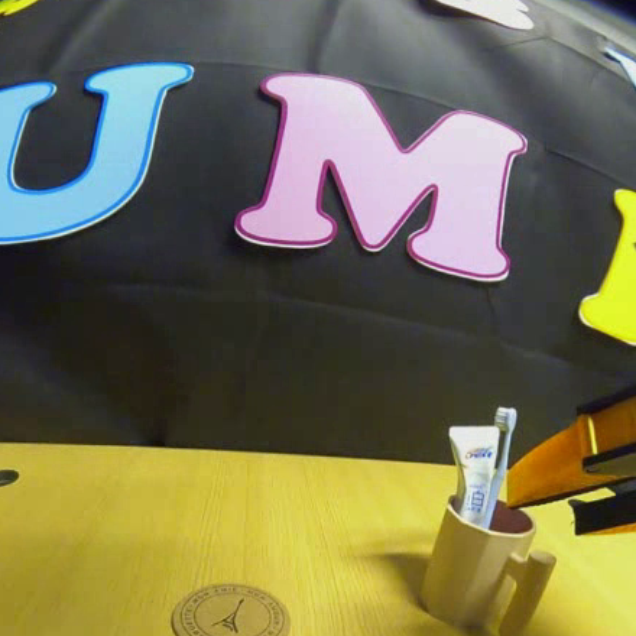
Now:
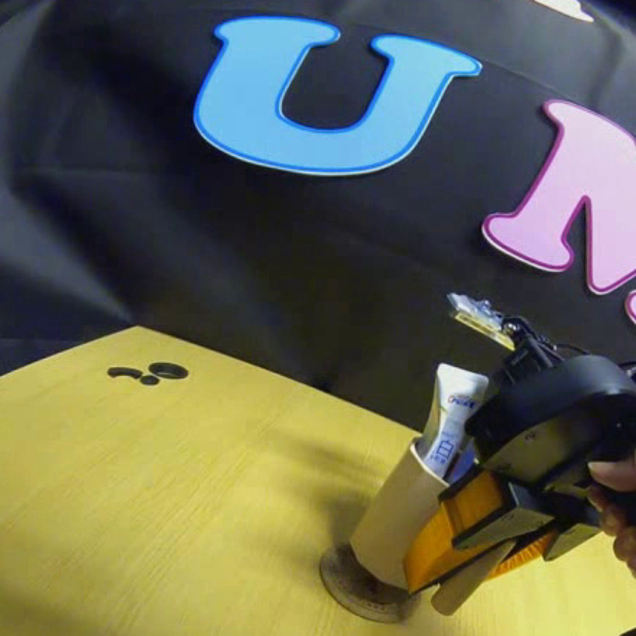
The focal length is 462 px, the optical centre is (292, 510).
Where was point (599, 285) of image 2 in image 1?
[372, 242]
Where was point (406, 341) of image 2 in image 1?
[210, 369]
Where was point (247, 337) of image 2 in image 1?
[65, 417]
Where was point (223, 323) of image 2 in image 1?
[38, 411]
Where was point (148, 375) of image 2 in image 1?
out of view
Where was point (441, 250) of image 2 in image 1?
[207, 267]
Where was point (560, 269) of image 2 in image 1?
[327, 241]
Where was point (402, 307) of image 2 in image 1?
[190, 336]
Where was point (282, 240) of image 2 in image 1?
[57, 313]
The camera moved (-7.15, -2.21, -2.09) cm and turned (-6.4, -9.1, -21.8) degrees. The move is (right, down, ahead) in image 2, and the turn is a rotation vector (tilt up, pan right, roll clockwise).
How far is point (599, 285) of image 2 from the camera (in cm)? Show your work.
Match in image 1: (372, 242)
Lens distortion: too large to triangulate
Depth by eye: about 41.5 cm
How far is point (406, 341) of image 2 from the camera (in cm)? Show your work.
Match in image 1: (210, 369)
Lens distortion: too large to triangulate
Depth by eye: about 55.6 cm
